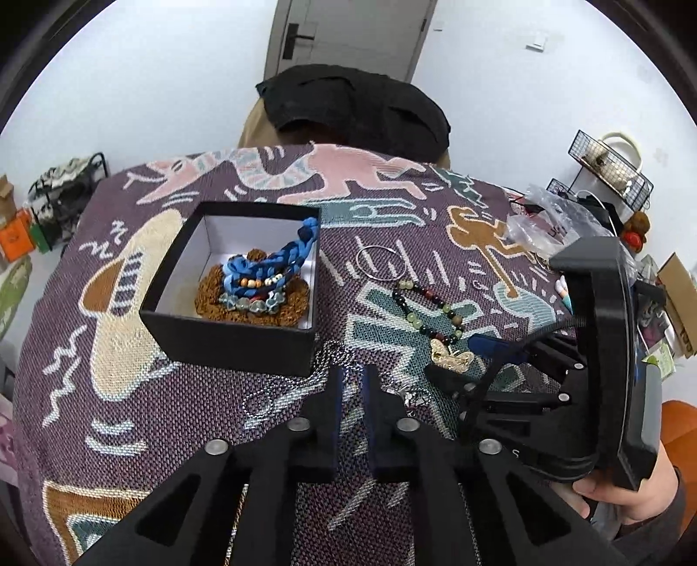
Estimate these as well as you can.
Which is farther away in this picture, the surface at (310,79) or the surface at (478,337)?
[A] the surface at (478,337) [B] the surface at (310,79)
B
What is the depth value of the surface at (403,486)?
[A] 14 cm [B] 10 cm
A
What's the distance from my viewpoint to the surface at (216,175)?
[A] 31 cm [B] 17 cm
A
